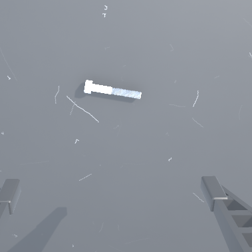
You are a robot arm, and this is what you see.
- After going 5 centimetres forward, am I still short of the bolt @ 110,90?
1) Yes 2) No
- 1)
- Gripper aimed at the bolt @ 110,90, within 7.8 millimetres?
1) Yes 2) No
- 2)
